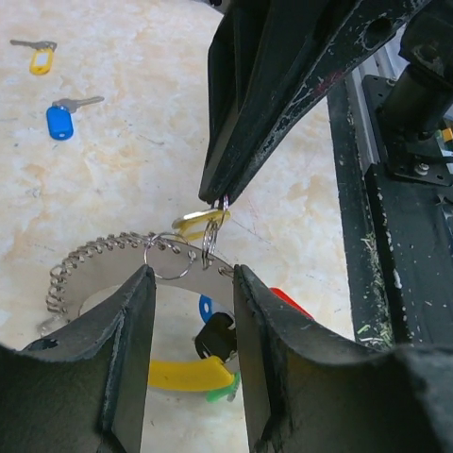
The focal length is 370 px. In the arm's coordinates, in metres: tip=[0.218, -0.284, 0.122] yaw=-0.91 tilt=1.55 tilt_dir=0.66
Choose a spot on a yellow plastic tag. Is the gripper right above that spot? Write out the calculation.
Yellow plastic tag: at (41, 60)
Where the gripper would land: (180, 366)
Offset right in the image ≈ -0.171 m
Offset up in the image ≈ 0.329 m
Image right, in the arm's axes = (cos(yaw), sin(yaw)) = (cos(-0.91), sin(-0.91)) = (0.614, -0.790)
Image up, in the arm's axes = (-sin(yaw), cos(yaw)) = (0.790, 0.614)
Move = offset right × image right + offset up × image up = -0.171 × (0.614, -0.790) + 0.329 × (0.790, 0.614) = (0.155, 0.337) m
New position = tip + move = (0.218, -0.284) + (0.155, 0.337) = (0.373, 0.053) m
Length of the move = √(0.155² + 0.337²) = 0.371 m
Lined up (within 0.02 m)? 0.371 ≥ 0.02, so no
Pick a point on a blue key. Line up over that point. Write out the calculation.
Blue key: at (58, 117)
Where the gripper would land: (180, 366)
Offset right in the image ≈ -0.127 m
Offset up in the image ≈ 0.225 m
Image right, in the arm's axes = (cos(yaw), sin(yaw)) = (cos(-0.91), sin(-0.91)) = (0.614, -0.790)
Image up, in the arm's axes = (-sin(yaw), cos(yaw)) = (0.790, 0.614)
Move = offset right × image right + offset up × image up = -0.127 × (0.614, -0.790) + 0.225 × (0.790, 0.614) = (0.100, 0.238) m
New position = tip + move = (0.218, -0.284) + (0.100, 0.238) = (0.318, -0.046) m
Length of the move = √(0.100² + 0.238²) = 0.258 m
Lined up before the move (within 0.02 m)? 0.258 ≥ 0.02, so no
